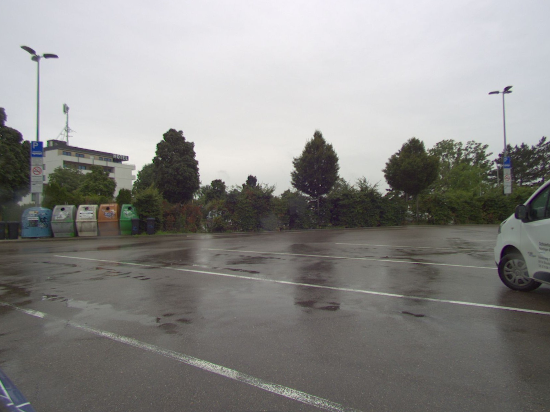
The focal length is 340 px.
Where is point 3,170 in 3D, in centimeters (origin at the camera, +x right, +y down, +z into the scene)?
(-1527, -193, 1895)

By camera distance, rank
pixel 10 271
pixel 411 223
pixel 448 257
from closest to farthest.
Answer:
1. pixel 10 271
2. pixel 448 257
3. pixel 411 223

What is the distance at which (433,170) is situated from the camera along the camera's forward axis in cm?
2425

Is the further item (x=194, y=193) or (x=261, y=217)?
(x=194, y=193)

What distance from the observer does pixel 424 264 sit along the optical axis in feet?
28.9

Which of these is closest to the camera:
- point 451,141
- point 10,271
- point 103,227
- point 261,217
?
point 10,271

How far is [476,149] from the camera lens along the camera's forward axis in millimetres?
60149

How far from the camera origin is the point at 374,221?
2368 centimetres

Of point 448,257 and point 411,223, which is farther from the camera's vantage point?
point 411,223

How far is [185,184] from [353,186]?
11.5 metres

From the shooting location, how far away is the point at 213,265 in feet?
69.2

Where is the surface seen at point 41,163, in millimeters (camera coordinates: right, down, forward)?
(-13256, -2343, 19180)

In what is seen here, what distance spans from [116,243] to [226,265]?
6957 millimetres

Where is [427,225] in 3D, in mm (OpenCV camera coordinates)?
(11022, 1351, 25102)

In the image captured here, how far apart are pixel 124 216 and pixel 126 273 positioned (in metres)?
3.84

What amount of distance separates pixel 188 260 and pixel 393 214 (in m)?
14.6

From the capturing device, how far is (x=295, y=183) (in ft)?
76.0

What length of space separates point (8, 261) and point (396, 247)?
1266 centimetres

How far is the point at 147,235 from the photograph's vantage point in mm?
18142

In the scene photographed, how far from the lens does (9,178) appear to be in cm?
1905

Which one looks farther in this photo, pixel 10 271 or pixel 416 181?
pixel 416 181

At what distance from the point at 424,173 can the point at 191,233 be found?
53.9ft

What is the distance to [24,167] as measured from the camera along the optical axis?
21.1 meters
